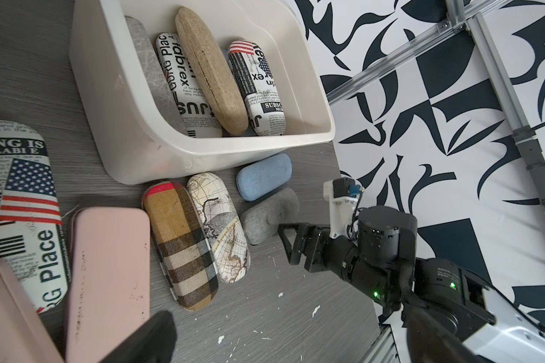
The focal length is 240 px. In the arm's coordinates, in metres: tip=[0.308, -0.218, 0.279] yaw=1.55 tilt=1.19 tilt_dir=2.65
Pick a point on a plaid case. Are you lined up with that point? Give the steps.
Plaid case: at (183, 249)
Where the gripper would land if lowered vertically: (106, 329)
Error right in the image ≈ 0.054 m
Error up in the image ≈ 0.080 m
Image right, in the arm's axes = (cos(yaw), sin(yaw)) = (cos(1.55), sin(1.55)) = (0.021, 1.000)
Image up, in the arm's axes = (-sin(yaw), cos(yaw)) = (-1.000, 0.021)
Move = error right * image right + error up * image up = 0.054 * (0.021, 1.000) + 0.080 * (-1.000, 0.021) = (-0.079, 0.056) m
Target = tip + move = (0.308, -0.218) + (-0.079, 0.056) = (0.229, -0.162) m
Length of the move = sqrt((-0.079)^2 + 0.056^2) = 0.097 m
Lined up (within 0.02 m)? 0.097 >= 0.02, so no
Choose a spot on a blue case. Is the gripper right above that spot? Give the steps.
Blue case: at (265, 175)
Where the gripper would land if lowered vertically: (106, 329)
Error right in the image ≈ 0.178 m
Error up in the image ≈ 0.236 m
Image right, in the arm's axes = (cos(yaw), sin(yaw)) = (cos(1.55), sin(1.55)) = (0.021, 1.000)
Image up, in the arm's axes = (-sin(yaw), cos(yaw)) = (-1.000, 0.021)
Move = error right * image right + error up * image up = 0.178 * (0.021, 1.000) + 0.236 * (-1.000, 0.021) = (-0.232, 0.183) m
Target = tip + move = (0.308, -0.218) + (-0.232, 0.183) = (0.076, -0.035) m
Length of the move = sqrt((-0.232)^2 + 0.183^2) = 0.295 m
Lined up (within 0.02 m)? 0.295 >= 0.02, so no
